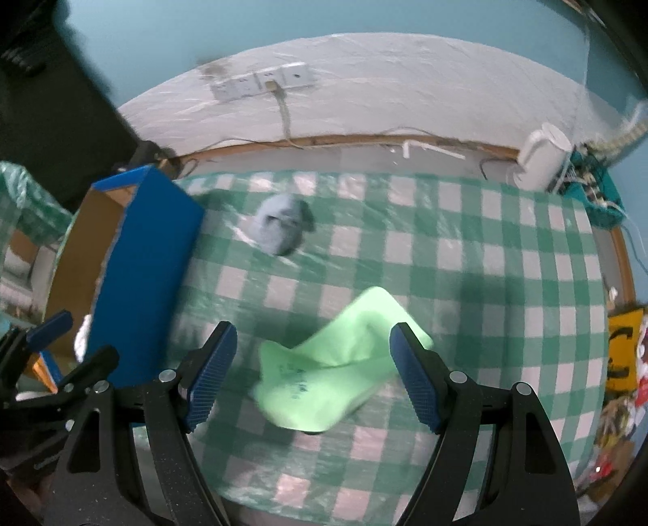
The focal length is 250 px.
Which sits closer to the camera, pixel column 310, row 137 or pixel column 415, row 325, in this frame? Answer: Pixel column 415, row 325
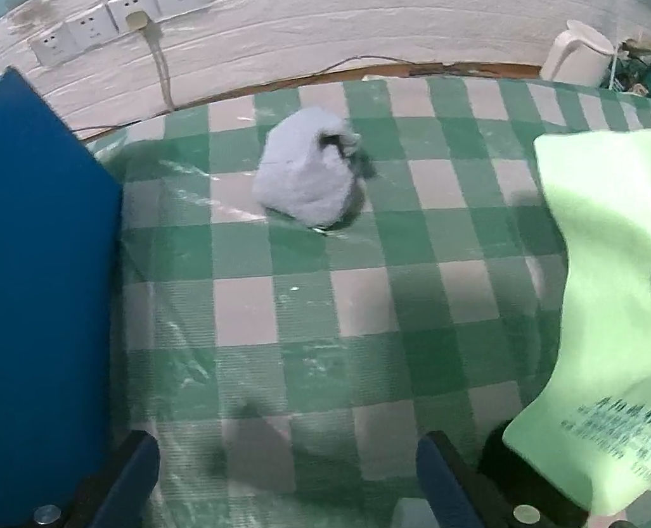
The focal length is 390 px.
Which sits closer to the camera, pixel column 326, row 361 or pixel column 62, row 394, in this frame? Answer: Pixel column 62, row 394
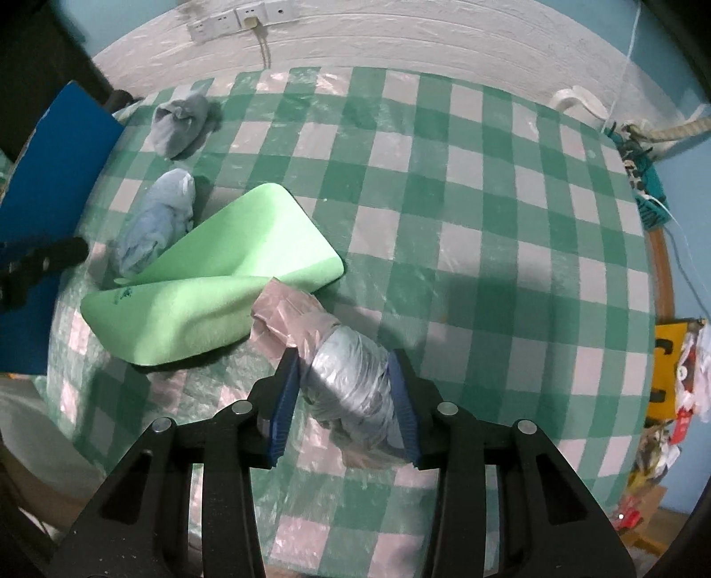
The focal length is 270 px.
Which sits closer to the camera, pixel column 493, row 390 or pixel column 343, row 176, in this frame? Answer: Pixel column 493, row 390
